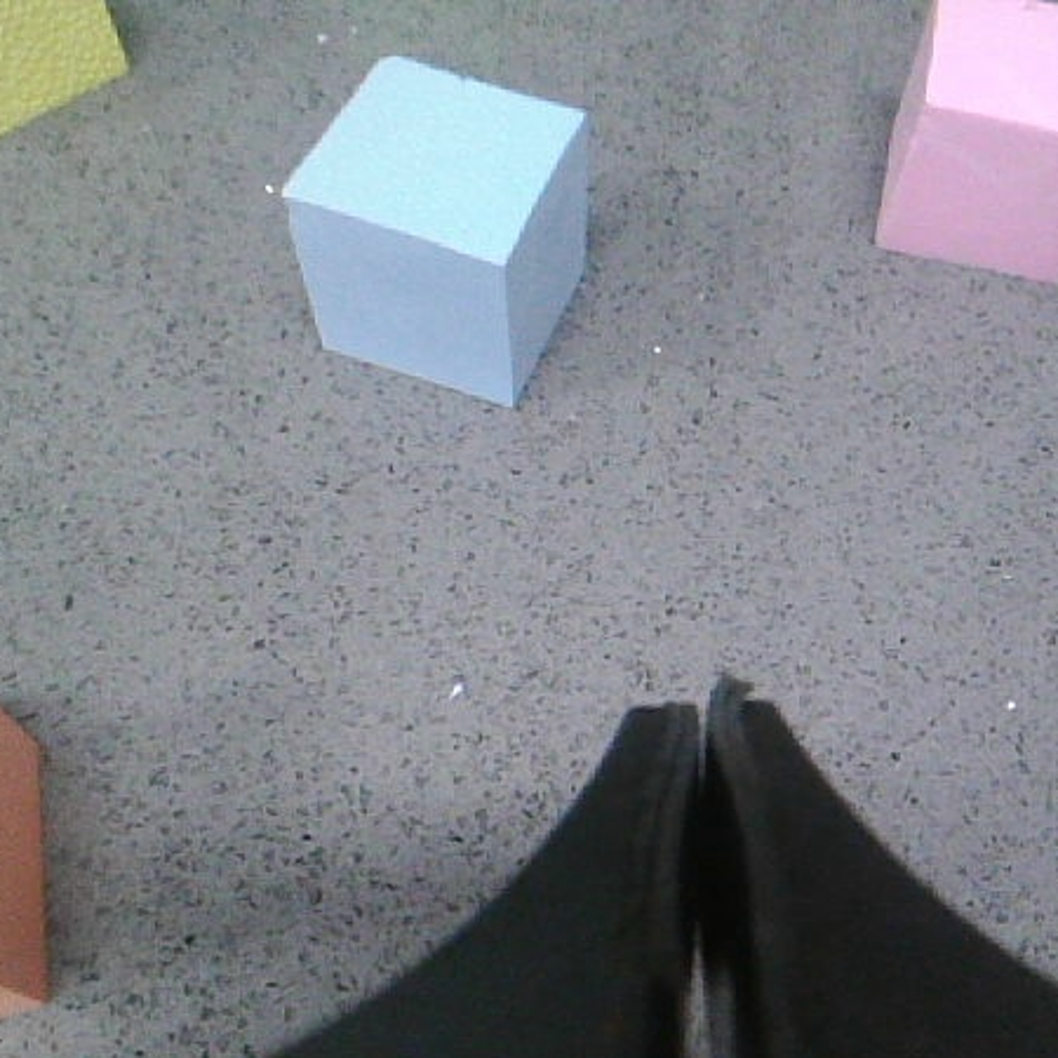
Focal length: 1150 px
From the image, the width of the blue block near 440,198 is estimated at 8.9 cm.
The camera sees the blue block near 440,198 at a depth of 29.2 cm.
